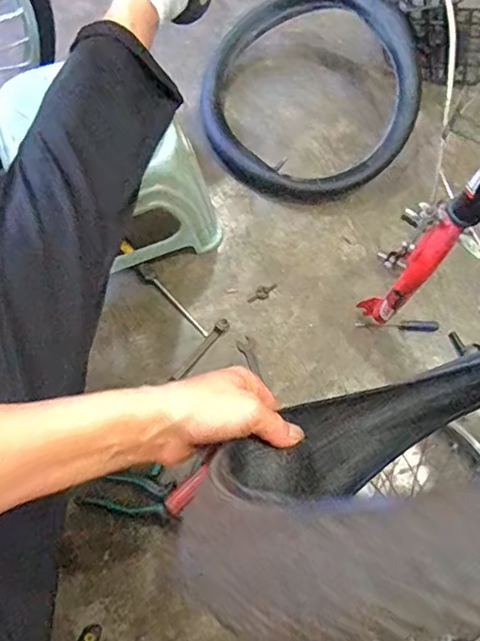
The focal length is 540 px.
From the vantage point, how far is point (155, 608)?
72.8 cm

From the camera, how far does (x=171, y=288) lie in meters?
0.86

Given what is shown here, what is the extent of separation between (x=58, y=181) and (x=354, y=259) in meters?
0.49

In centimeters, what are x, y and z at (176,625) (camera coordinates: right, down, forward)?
(-8.3, 39.8, 72.4)

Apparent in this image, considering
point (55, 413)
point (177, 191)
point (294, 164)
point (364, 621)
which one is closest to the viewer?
point (364, 621)

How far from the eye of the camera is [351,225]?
0.91m

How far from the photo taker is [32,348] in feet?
1.73

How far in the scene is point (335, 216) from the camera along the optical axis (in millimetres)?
907

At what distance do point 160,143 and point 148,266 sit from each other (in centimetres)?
22.6

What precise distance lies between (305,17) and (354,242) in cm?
45.7

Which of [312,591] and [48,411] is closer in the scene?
[312,591]

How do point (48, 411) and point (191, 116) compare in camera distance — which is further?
point (191, 116)

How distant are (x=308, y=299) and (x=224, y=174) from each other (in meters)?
0.27

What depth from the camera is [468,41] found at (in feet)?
3.23

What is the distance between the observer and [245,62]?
1011 millimetres

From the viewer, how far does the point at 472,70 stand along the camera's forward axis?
0.97 m

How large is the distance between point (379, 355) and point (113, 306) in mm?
422

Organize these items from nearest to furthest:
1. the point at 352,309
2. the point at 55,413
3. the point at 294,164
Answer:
1. the point at 55,413
2. the point at 352,309
3. the point at 294,164

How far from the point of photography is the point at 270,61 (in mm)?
1033

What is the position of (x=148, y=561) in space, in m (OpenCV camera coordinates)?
(-0.123, 0.325, 0.747)

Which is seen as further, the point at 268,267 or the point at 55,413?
the point at 268,267

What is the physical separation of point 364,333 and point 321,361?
8.3cm

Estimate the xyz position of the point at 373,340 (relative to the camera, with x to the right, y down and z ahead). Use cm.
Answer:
(21.2, 3.2, 85.1)
